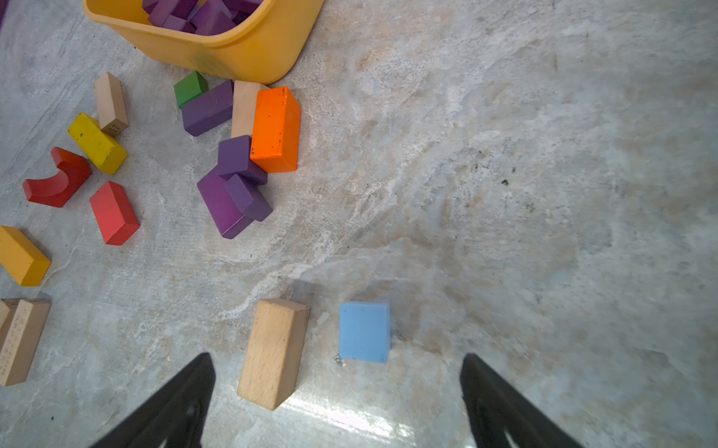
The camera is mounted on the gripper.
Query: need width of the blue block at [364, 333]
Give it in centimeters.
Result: Close to 3.6 cm.
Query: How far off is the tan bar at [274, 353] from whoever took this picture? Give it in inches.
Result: Estimated at 7.4 in.
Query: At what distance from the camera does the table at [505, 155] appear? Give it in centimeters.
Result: About 20.3 cm.
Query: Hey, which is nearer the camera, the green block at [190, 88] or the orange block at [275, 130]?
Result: The orange block sits closer.
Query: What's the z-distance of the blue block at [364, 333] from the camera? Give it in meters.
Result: I'd estimate 0.176 m.
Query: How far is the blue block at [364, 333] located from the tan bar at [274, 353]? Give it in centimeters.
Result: Best guess: 6.9 cm.
